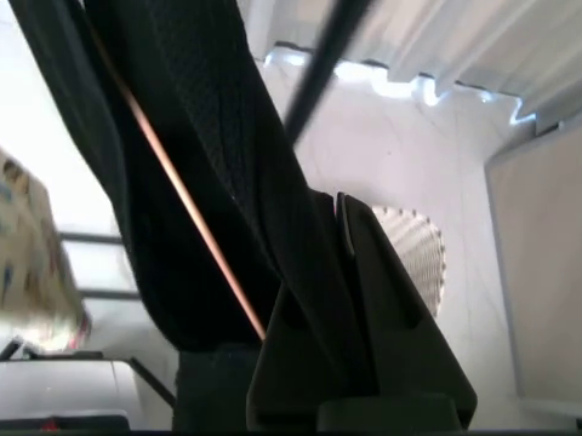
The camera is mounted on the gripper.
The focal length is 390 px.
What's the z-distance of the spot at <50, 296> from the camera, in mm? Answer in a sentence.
The photo places the spot at <50, 296> at a depth of 365 millimeters.
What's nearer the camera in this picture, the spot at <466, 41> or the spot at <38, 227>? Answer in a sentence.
The nearer to the camera, of the spot at <466, 41> and the spot at <38, 227>, is the spot at <38, 227>.
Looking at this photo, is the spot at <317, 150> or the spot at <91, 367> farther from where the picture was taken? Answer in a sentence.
Between the spot at <317, 150> and the spot at <91, 367>, the one lying at greater depth is the spot at <317, 150>.
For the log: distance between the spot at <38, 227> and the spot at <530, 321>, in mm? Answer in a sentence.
The distance from the spot at <38, 227> to the spot at <530, 321> is 1279 millimeters.
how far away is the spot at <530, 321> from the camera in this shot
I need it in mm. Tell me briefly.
The camera depth at the spot at <530, 321> is 1155 millimeters.
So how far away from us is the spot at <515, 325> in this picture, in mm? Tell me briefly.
The spot at <515, 325> sits 1199 millimeters from the camera.
